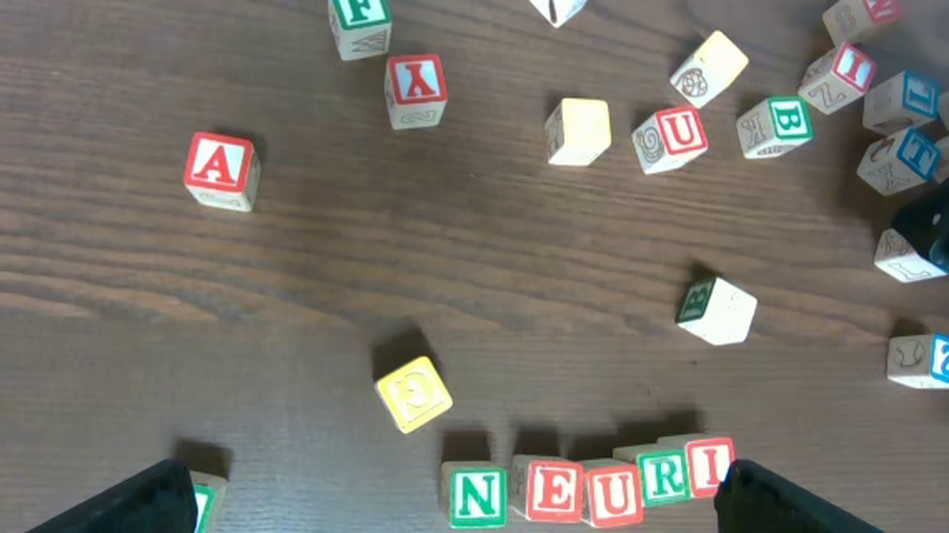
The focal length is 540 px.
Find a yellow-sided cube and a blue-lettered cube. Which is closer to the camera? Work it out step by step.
Yellow-sided cube: at (412, 390), depth ≈ 27.9 cm
Blue-lettered cube: at (931, 358), depth ≈ 34.3 cm
Comparison: 27.9 < 34.3
Closer: yellow-sided cube
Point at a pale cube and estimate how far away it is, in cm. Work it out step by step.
Position in the image: (720, 307)
Edges: (686, 296), (748, 327)
Apparent span = √((748 - 686)² + (327 - 296)²) = 69 px
Actual span ≈ 4.0 cm
Depth = focal length · actual span / apparent span = 540 · 4.0 / 69 = 31.3 cm
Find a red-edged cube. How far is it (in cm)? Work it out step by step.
Position in the image: (223, 169)
Edges: (217, 207), (229, 136)
Apparent span = √((229 - 217)² + (207 - 136)²) = 72 px
Actual span ≈ 3.8 cm
Depth = focal length · actual span / apparent span = 540 · 3.8 / 72 = 28.5 cm
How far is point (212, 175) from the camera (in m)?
0.276
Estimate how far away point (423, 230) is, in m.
0.325
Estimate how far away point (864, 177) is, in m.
0.392
